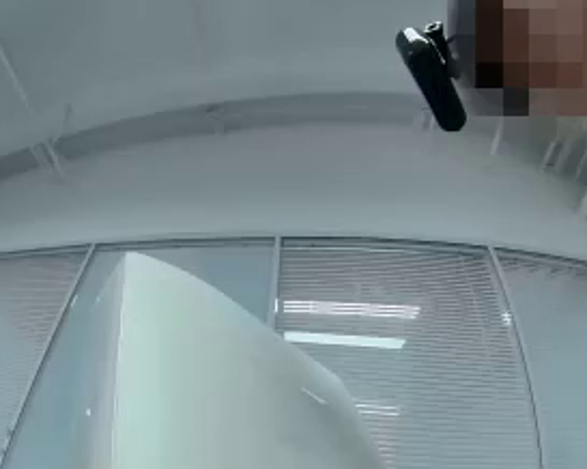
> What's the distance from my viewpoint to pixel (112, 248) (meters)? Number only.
1.65
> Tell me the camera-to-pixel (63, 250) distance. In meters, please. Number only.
1.66
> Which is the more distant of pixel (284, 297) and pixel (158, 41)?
pixel (158, 41)
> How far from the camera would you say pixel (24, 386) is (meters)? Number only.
1.00
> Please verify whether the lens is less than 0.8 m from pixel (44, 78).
No.
